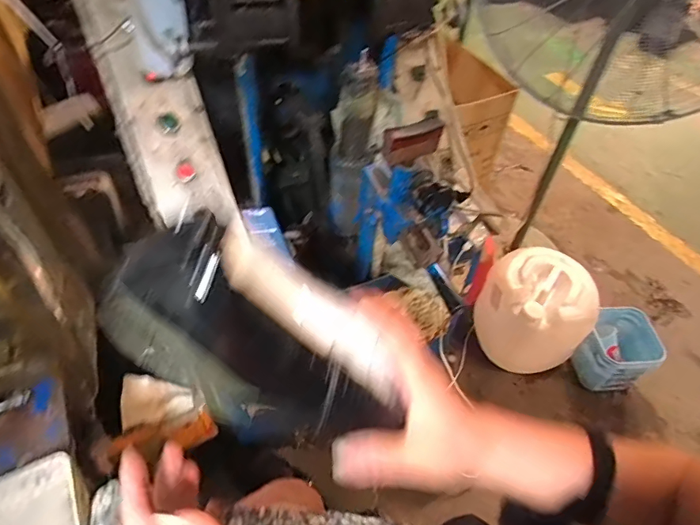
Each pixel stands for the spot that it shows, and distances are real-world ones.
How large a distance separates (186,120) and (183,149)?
53 mm

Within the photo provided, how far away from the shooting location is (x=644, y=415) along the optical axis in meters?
1.468

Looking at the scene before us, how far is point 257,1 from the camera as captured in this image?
0.664 m

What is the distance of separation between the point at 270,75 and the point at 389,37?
36.3 centimetres

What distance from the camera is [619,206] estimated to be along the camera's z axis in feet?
7.419

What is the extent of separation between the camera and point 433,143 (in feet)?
2.102

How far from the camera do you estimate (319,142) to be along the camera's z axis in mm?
1033

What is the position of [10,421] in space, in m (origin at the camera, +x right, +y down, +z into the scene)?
(-0.458, 0.216, 0.683)

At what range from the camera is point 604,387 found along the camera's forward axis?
1522 millimetres

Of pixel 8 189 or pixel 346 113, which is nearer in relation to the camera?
pixel 8 189

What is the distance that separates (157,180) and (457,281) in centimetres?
69.3

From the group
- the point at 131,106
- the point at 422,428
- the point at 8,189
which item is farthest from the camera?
the point at 131,106

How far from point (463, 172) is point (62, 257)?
72.4 cm

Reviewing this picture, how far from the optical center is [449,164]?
1.022 metres

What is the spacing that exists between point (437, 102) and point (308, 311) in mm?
802

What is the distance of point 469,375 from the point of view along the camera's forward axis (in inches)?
58.39

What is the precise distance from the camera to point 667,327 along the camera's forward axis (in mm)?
1702

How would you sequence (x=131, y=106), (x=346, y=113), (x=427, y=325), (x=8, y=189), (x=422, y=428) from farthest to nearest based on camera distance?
(x=427, y=325) → (x=131, y=106) → (x=346, y=113) → (x=8, y=189) → (x=422, y=428)

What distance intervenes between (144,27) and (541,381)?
4.688 ft

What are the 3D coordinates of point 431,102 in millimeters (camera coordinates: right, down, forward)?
(175, -340, 998)

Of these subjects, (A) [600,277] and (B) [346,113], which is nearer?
(B) [346,113]

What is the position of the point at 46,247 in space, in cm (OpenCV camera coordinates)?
(-41.1, -2.1, 68.1)

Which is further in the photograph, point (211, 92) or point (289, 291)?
point (211, 92)
